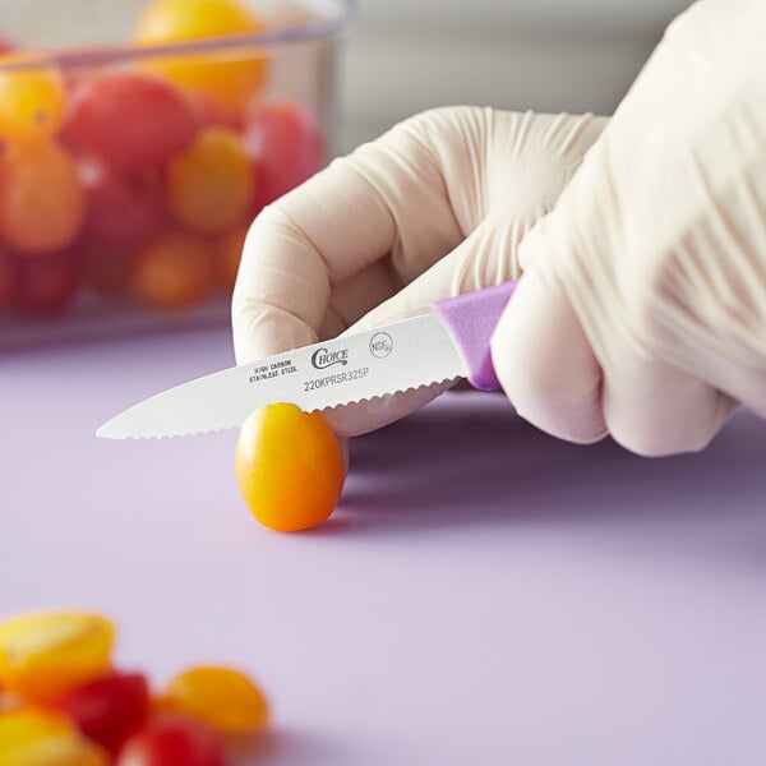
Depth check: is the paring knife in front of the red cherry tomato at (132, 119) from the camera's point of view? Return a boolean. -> true
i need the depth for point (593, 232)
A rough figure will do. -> 466 mm
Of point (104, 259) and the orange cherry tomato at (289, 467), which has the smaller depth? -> the orange cherry tomato at (289, 467)
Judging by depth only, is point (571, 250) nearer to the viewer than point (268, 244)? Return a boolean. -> true
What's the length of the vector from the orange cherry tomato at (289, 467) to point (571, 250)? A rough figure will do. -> 86 mm
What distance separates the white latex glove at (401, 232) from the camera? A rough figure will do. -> 558 mm
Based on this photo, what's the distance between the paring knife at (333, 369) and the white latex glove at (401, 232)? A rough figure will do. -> 56 mm
